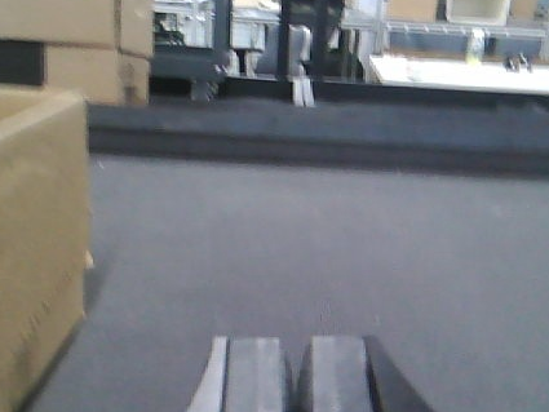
Prompt: Distance of the spot at pixel (209, 71) from camera < 400 cm?
Response: yep

Prompt: Quick check: how far is the spot at pixel (79, 328) from the spot at pixel (304, 171)? Reply in plain English.
Response: The spot at pixel (304, 171) lies at a distance from the spot at pixel (79, 328) of about 50.4 cm.

Prompt: What is the distance between the camera and the spot at pixel (106, 120)? Reply in plain English.
Response: The spot at pixel (106, 120) has a depth from the camera of 98.1 cm.

Prompt: Does the camera see the spot at pixel (304, 171) at a greater distance than the spot at pixel (79, 328)?
Response: yep

Prompt: Is the distance from the camera to the spot at pixel (321, 293) greater than the distance to the spot at pixel (65, 353)?
Response: yep

Prompt: Can you estimate how far the spot at pixel (106, 120) is from the spot at pixel (321, 293)? Reply in plain English.
Response: In the real scene, the spot at pixel (321, 293) and the spot at pixel (106, 120) are separated by 52.2 cm, point to point.

